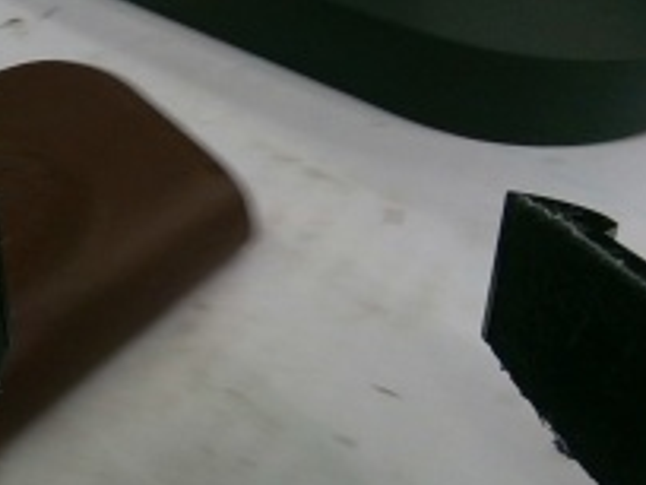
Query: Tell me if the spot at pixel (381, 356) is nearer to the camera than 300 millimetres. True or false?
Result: True.
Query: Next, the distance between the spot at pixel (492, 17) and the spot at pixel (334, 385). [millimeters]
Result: 154
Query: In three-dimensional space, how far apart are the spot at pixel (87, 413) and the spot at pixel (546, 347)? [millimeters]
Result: 98
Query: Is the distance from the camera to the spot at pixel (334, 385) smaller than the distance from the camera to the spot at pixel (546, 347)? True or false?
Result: False.
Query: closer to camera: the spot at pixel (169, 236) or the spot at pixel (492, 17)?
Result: spot at pixel (169, 236)
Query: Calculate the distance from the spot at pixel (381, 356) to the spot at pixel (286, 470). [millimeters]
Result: 36
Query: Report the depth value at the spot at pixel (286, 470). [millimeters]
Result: 144
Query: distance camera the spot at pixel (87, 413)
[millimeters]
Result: 148
